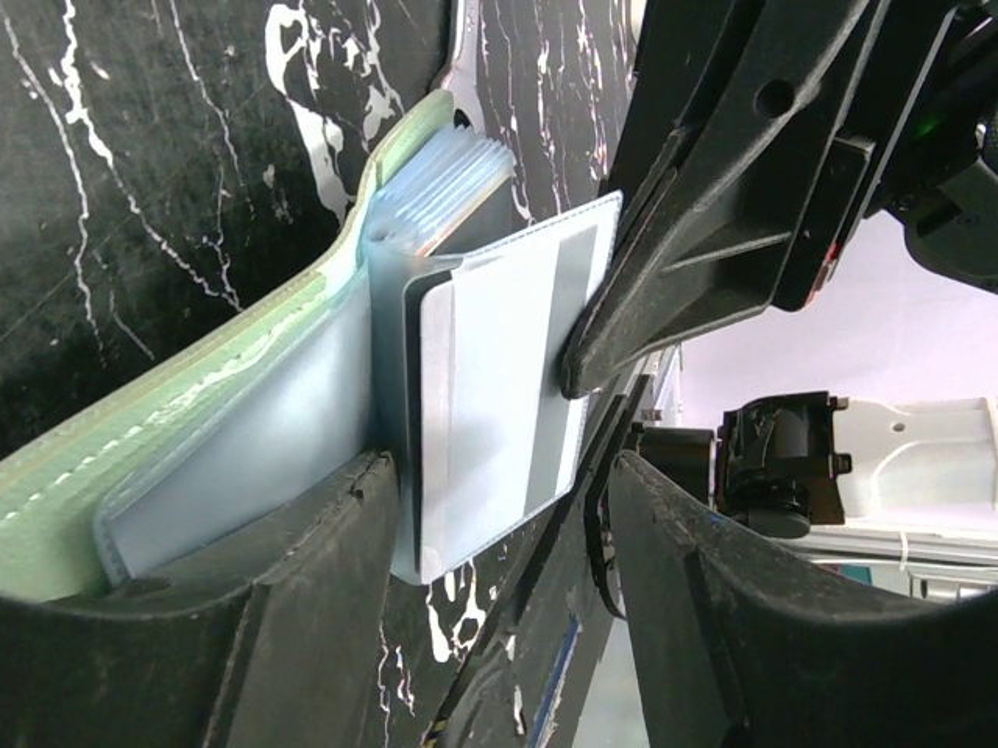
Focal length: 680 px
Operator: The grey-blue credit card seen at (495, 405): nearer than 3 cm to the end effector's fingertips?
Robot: Yep.
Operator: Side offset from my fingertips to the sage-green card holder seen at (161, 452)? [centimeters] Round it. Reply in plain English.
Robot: The horizontal offset in the image from the tool tip to the sage-green card holder seen at (161, 452) is 5 cm left.
